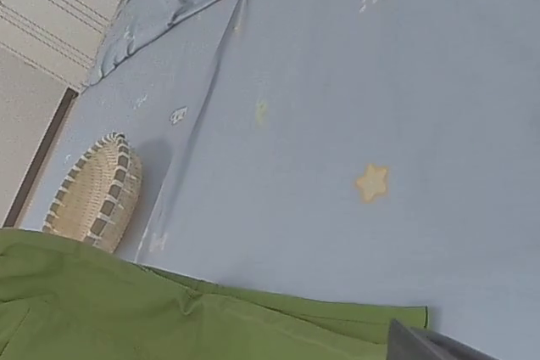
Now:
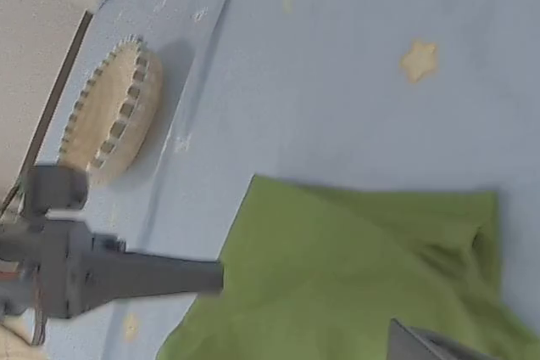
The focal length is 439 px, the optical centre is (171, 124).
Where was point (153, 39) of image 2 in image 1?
[134, 135]
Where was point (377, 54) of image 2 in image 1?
[336, 174]
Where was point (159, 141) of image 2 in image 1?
[137, 237]
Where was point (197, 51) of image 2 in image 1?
[175, 152]
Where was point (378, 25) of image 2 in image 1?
[338, 146]
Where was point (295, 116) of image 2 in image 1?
[262, 226]
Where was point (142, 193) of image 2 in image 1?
hidden
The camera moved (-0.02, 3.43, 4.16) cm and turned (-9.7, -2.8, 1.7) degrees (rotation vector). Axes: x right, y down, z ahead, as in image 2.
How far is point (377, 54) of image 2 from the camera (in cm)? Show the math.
Same point in image 1: (336, 174)
Lens distortion: too large to triangulate
Estimated depth: about 35.4 cm
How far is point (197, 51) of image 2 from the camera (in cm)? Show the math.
Same point in image 1: (175, 152)
Lens distortion: small
Corrected for the turn = (175, 152) rotated by (9.7, 2.8, -1.7) degrees = (196, 77)
Parallax in y = 77 - 51 = 26 px
Pixels from centre = 77 - 124 = -47 px
Depth = (focal length * move down - pixels from centre * move ahead) / parallax = (439 * 3.43 - (-47) * 4.16) / 26 = (1505.77 - (-195.52)) / 26 = 1701.29 / 26 = 65.4 cm
